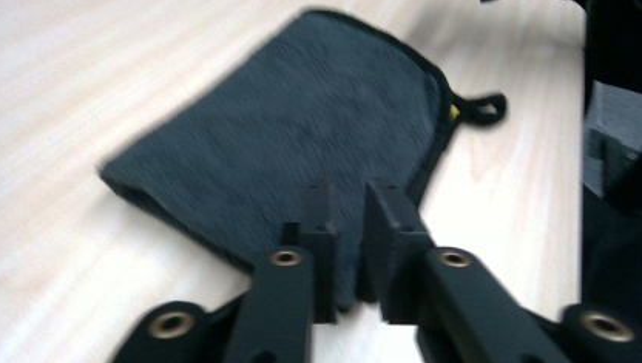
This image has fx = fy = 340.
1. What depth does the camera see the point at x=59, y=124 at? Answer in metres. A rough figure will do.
0.21
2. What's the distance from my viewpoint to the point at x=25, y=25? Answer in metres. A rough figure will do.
0.26
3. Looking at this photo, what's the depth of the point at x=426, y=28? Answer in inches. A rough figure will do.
13
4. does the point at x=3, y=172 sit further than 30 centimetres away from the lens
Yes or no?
No
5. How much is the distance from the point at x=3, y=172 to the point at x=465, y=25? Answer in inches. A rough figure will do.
15
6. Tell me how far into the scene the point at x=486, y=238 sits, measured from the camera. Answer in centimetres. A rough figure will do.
20
